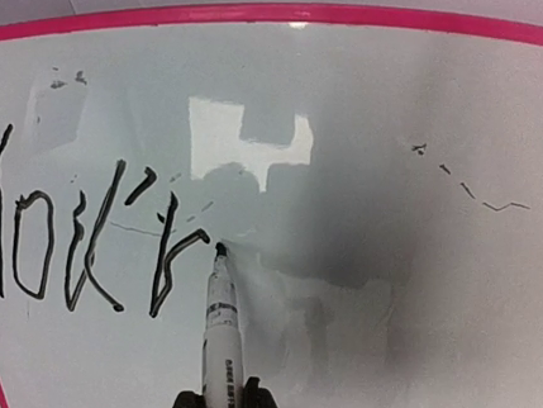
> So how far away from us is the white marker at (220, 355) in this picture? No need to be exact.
Looks like 0.10 meters.
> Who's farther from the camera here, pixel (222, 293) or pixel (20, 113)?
Pixel (20, 113) is the farther one.
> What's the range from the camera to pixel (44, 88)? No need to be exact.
Around 0.14 meters.
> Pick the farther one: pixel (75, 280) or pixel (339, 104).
Pixel (75, 280) is the farther one.
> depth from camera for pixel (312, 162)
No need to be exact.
Estimated at 0.13 meters.
